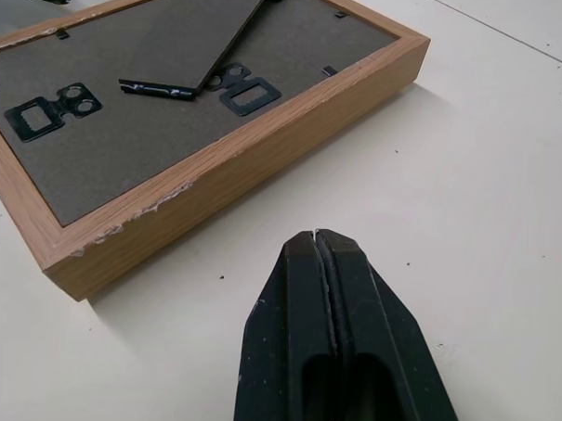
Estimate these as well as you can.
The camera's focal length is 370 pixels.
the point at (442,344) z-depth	11 cm
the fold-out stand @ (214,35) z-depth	16 cm
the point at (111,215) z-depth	10 cm
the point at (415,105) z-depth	18 cm
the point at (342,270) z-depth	7 cm
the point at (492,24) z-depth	22 cm
